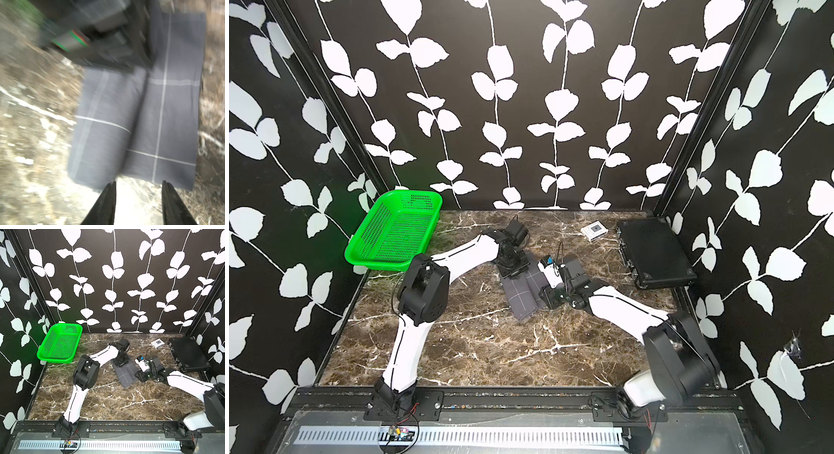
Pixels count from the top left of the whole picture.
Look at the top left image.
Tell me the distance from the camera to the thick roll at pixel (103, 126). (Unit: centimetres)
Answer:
Looks like 14.9 cm.
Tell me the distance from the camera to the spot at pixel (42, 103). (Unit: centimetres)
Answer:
Looks like 26.3 cm.
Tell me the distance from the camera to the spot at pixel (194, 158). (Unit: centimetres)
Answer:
Looks like 13.8 cm.
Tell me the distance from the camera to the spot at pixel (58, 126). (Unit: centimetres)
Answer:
Looks like 23.5 cm.
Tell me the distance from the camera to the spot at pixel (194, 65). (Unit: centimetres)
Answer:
Looks like 16.0 cm.
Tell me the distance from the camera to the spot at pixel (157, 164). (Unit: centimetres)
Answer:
Looks like 15.5 cm.
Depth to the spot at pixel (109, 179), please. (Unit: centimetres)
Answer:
That's 14.2 cm.
